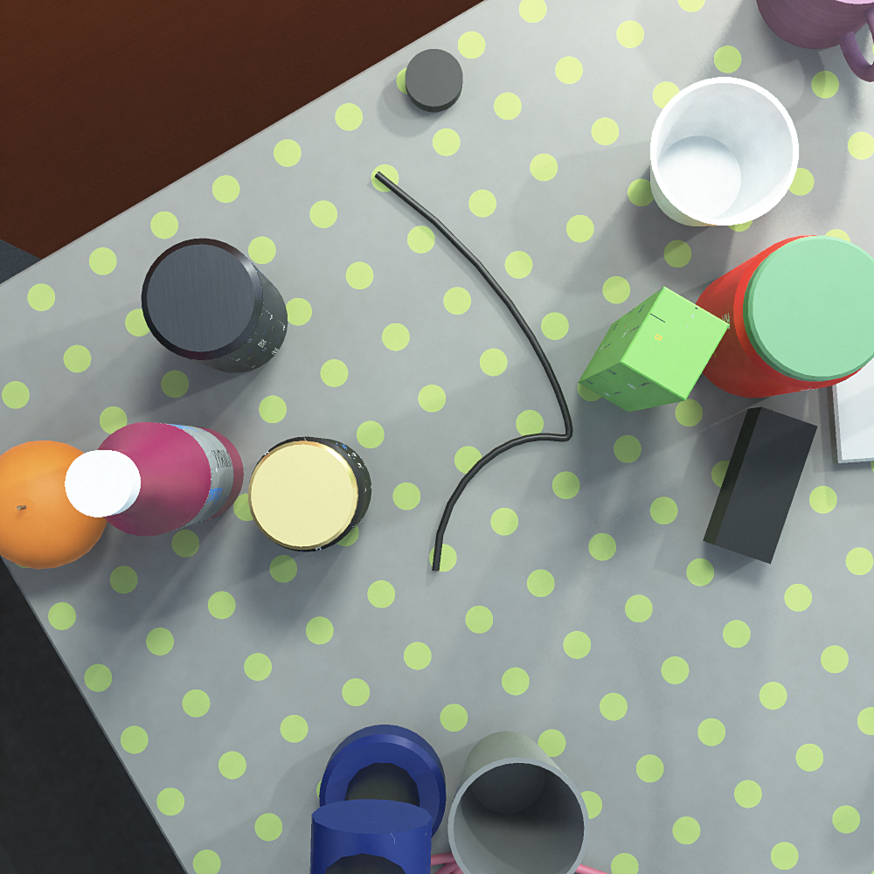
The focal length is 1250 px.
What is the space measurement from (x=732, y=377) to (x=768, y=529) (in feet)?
0.326

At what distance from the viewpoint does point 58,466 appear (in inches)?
28.88

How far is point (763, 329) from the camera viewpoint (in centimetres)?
65.1

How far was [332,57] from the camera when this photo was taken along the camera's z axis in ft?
4.462

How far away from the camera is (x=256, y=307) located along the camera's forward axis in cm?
67.5

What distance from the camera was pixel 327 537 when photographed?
2.230 feet

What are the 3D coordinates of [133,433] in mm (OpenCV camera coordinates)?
(-155, -2, 641)

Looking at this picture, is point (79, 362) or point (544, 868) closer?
point (544, 868)

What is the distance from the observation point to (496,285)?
2.597 feet

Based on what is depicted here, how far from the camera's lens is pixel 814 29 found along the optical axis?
0.765 meters

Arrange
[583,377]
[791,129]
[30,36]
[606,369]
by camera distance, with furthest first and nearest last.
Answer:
[30,36]
[583,377]
[791,129]
[606,369]

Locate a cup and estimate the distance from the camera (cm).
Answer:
(722, 153), 79.3 cm

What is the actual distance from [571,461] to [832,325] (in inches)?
7.94

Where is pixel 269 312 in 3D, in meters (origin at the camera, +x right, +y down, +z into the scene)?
(-0.094, -0.070, 0.707)

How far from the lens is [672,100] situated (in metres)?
0.722

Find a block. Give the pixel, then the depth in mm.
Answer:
(759, 483), 762 mm

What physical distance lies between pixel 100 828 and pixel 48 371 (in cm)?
47.2

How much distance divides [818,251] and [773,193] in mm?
92
